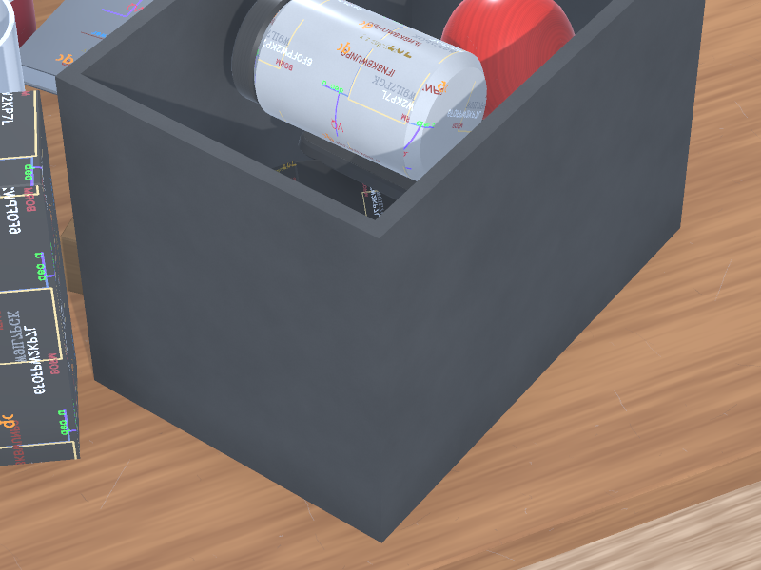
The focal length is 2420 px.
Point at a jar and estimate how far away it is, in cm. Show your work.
Pixel: (360, 81)
Opposite edges: (331, 141), (384, 17)
Size in the image = √((384 - 331)² + (141 - 17)²) = 135 px
True size ≈ 7.0 cm
Depth = focal length × true size / size in the image = 2420 × 7.0 / 135 = 125.5 cm
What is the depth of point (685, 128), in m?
1.380
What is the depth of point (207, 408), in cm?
129.9
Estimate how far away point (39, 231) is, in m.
1.194
